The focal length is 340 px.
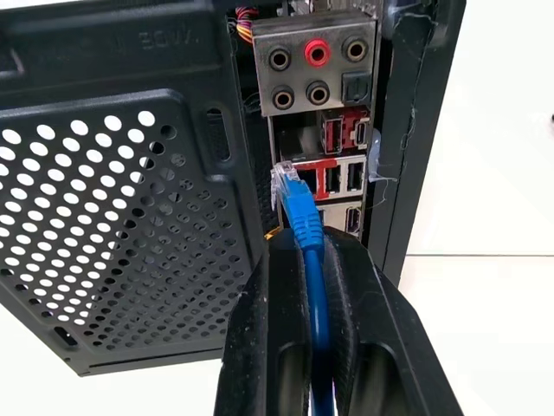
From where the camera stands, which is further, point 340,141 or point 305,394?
point 340,141

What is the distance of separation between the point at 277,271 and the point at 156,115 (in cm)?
6.0

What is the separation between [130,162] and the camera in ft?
0.35

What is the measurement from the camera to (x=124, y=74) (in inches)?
3.56

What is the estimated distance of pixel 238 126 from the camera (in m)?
0.11

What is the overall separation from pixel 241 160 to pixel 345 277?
0.197 feet

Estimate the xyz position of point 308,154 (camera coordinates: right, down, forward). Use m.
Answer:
(0.013, -0.019, 0.123)

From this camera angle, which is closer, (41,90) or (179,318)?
(41,90)

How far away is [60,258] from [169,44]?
9.3 centimetres

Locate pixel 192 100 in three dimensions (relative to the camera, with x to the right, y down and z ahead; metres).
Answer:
(-0.023, -0.031, 0.098)

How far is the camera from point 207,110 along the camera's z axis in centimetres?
10.1

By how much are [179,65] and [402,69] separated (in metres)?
0.06

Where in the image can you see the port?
(305, 180)

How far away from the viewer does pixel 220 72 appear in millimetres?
95

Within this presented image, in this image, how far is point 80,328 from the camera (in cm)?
15.7

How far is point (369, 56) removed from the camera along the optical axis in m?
0.10

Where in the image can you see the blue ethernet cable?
(305, 228)

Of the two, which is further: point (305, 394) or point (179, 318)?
point (179, 318)

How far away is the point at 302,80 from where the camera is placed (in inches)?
3.97
